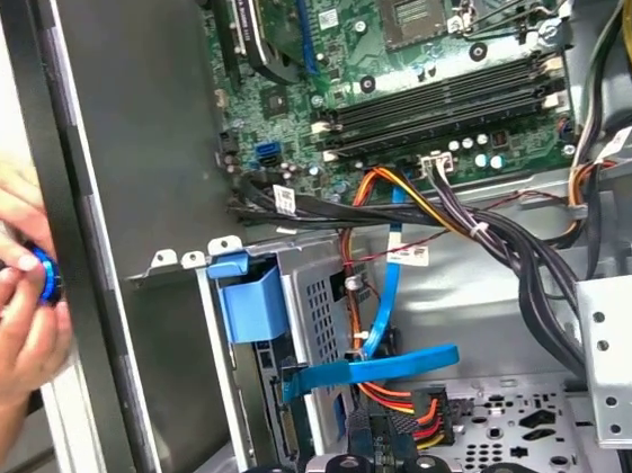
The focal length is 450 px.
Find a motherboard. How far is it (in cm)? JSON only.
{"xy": [343, 81], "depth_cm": 31.3}
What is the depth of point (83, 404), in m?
0.458
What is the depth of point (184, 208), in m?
0.285
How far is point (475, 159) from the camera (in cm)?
28.5
